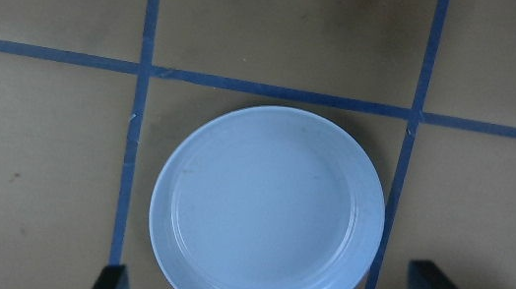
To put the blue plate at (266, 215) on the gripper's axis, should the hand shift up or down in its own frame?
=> Down
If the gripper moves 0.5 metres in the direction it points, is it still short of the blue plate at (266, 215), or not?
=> No
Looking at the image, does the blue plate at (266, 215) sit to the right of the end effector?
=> Yes
